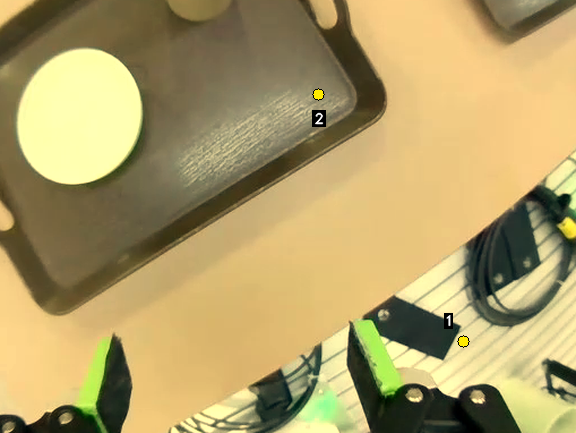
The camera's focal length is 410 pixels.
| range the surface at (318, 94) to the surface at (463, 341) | 0.44 meters |
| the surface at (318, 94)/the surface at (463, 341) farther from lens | the surface at (463, 341) |
